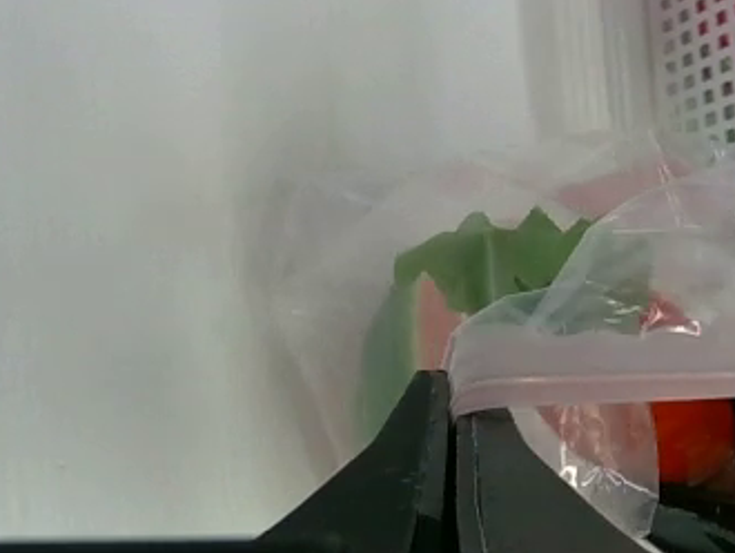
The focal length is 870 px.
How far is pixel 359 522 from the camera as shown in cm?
8.4

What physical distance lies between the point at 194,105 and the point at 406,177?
0.294 ft

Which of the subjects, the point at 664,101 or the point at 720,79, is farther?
the point at 664,101

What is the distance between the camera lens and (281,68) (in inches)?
13.26

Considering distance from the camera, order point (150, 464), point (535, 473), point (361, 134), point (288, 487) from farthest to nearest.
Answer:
point (361, 134) → point (288, 487) → point (150, 464) → point (535, 473)

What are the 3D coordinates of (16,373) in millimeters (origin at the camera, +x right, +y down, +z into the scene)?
(-111, 31, 287)

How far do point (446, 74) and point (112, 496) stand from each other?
0.212 metres

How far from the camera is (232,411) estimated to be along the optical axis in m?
0.318

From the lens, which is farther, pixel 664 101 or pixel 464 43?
pixel 664 101

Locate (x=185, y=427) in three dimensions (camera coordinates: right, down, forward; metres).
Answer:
(-0.063, 0.053, 0.310)

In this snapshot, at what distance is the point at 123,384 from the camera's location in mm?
302

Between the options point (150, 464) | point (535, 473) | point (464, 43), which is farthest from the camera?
point (464, 43)

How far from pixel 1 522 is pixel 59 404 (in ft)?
0.130

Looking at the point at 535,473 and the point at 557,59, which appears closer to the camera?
the point at 535,473

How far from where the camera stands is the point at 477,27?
0.382 meters

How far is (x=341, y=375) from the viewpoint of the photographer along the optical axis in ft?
1.111

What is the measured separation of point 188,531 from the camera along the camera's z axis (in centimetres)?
30.8

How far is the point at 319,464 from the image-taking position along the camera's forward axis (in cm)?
33.2

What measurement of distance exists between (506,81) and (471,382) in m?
0.281

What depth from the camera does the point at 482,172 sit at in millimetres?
375

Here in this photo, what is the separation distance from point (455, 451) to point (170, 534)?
223 millimetres

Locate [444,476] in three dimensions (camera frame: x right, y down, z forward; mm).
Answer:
(9, 23, 98)

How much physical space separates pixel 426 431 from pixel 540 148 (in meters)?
0.300
